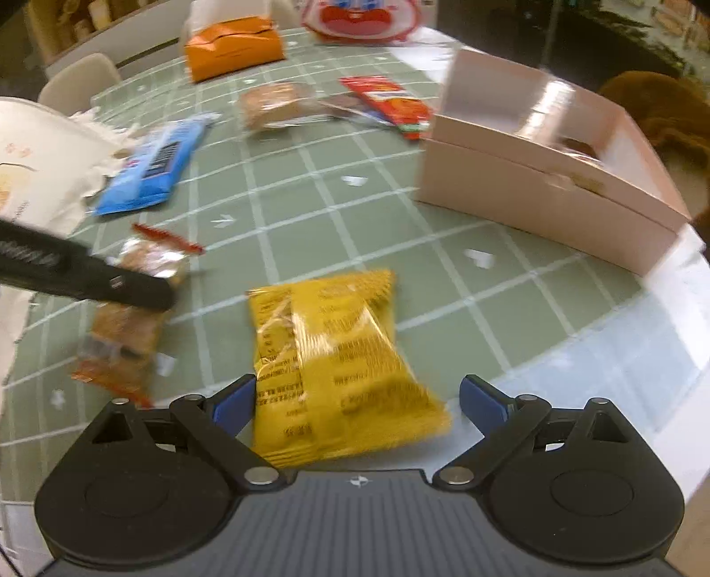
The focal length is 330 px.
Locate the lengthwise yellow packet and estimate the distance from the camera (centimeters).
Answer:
(337, 360), 12.7 centimeters

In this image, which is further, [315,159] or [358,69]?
[358,69]

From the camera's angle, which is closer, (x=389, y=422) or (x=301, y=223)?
(x=389, y=422)

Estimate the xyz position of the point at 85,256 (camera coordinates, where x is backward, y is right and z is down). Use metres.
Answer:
(-0.098, -0.109, -0.017)

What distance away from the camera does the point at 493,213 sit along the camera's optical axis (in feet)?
0.677

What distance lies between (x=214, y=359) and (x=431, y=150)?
0.575 feet

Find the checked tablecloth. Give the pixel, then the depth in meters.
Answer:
(355, 231), 0.211 meters

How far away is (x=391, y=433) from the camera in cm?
12.0

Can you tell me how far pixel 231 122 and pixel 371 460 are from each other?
347 mm

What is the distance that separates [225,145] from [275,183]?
0.095 metres

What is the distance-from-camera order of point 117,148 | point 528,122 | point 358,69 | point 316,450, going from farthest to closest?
1. point 358,69
2. point 117,148
3. point 528,122
4. point 316,450

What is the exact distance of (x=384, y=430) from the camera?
12.0 centimetres

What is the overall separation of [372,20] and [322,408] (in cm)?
58.3

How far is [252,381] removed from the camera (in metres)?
0.119

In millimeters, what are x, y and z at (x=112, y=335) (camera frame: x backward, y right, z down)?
(-136, -128, 18)

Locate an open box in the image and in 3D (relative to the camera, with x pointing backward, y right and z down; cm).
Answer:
(532, 195), at (-18.3, 11.0, -6.6)

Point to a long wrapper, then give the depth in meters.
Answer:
(151,164), 0.248 meters

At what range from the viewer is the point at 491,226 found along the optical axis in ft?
0.692

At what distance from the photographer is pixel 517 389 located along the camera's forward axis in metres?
0.155

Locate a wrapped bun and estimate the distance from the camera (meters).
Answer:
(275, 107), 0.253 meters

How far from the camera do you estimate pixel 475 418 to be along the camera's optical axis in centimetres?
11.1

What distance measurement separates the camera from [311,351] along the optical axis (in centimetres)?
12.9

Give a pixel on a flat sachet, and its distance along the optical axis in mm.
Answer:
(385, 107), 279 mm
